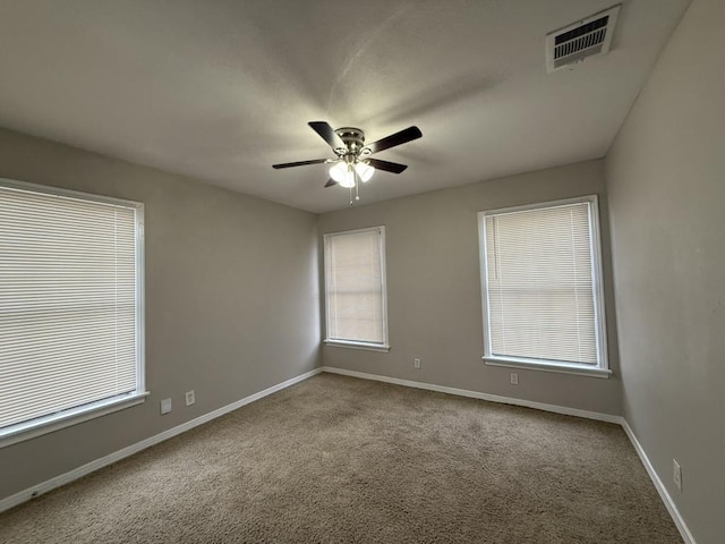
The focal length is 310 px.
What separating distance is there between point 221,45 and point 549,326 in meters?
3.63

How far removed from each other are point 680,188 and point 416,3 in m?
1.56

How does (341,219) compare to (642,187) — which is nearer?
(642,187)

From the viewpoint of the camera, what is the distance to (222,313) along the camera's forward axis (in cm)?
346

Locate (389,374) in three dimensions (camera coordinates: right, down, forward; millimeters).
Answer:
(370, 1425, 4258)

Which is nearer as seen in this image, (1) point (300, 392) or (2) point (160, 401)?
(2) point (160, 401)

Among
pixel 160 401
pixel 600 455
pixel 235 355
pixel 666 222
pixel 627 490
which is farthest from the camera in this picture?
pixel 235 355

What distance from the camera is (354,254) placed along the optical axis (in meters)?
4.62

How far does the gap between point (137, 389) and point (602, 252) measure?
14.8 ft

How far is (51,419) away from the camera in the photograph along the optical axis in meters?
2.21

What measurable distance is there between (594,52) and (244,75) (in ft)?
5.94

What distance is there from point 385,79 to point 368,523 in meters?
2.58

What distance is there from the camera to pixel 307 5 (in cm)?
125

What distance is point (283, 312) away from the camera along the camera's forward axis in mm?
4230

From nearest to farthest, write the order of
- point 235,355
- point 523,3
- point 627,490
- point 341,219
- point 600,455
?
point 523,3 < point 627,490 < point 600,455 < point 235,355 < point 341,219

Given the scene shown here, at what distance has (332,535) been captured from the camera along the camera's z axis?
1.74 meters

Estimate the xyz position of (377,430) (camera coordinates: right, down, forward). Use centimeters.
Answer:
(15, 152, 295)

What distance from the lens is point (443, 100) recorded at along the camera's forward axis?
194 centimetres

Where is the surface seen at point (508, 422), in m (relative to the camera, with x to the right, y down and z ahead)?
(1.43, 1.48, 3.01)

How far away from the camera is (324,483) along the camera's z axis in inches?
86.1

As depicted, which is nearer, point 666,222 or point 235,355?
point 666,222

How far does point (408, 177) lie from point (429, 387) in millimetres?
2604

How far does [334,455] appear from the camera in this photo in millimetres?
2549
